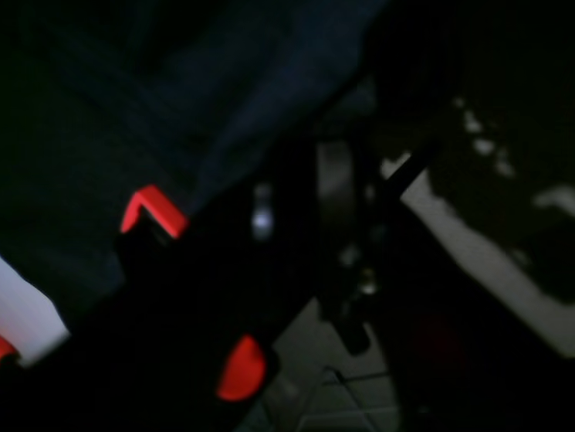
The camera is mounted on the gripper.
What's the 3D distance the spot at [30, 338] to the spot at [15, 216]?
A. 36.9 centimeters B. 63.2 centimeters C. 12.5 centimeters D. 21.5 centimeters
C

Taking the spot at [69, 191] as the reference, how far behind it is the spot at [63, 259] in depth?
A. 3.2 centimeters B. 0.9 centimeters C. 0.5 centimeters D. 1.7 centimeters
A

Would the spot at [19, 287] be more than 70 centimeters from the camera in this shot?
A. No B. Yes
A

